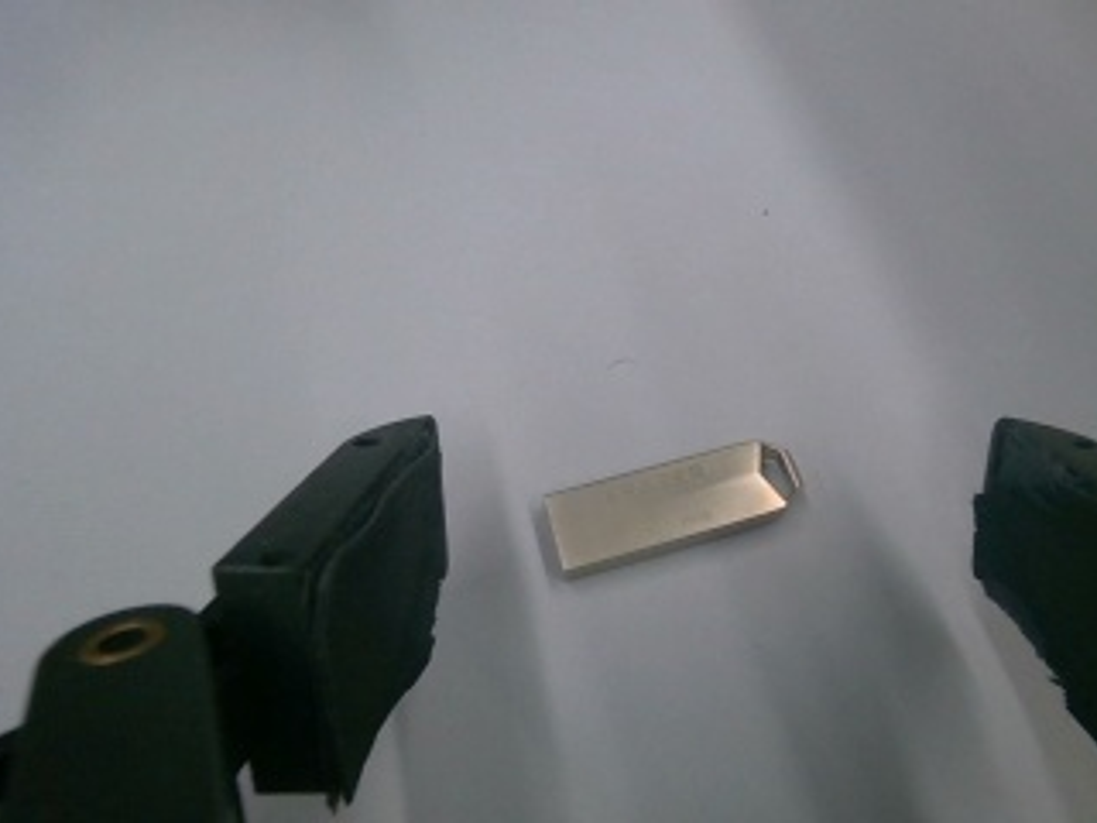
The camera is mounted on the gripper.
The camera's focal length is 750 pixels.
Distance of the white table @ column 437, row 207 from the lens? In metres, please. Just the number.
0.142
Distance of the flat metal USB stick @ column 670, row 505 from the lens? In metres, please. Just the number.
0.114
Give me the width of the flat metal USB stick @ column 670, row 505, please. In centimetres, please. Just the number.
1.2
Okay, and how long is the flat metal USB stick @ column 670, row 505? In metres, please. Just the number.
0.040
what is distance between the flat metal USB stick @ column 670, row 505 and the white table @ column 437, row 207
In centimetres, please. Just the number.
7.4
